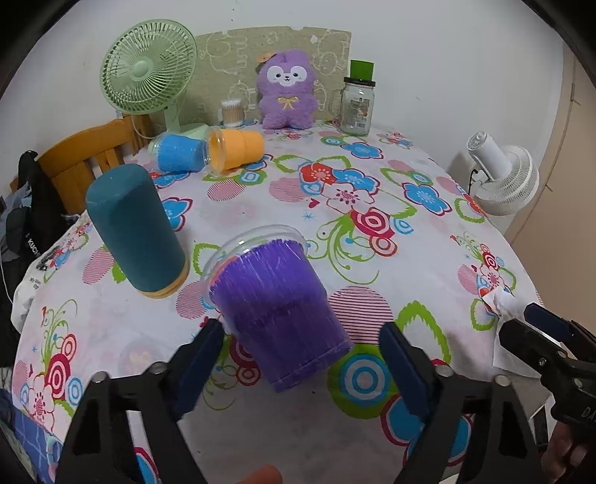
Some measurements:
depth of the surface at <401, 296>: 18.3 cm
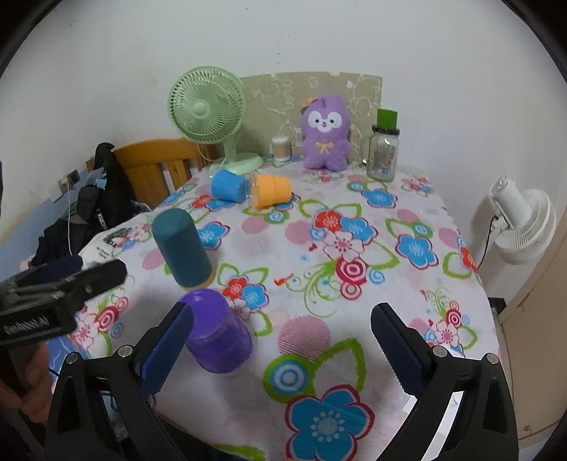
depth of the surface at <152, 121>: 68.0 cm
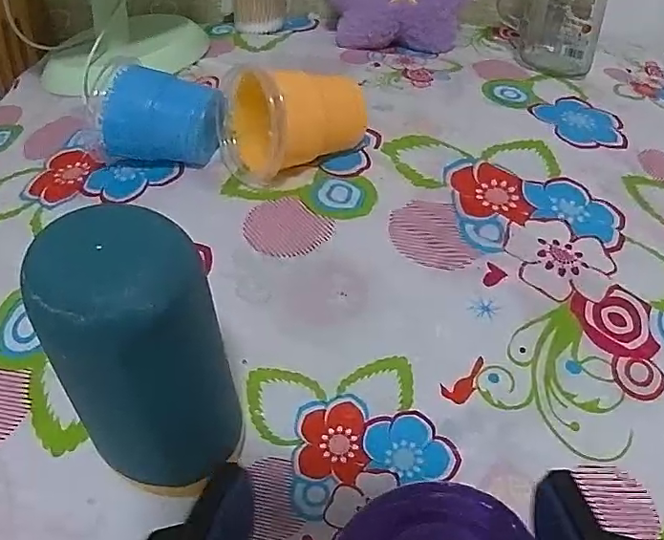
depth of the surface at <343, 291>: 30.5 cm
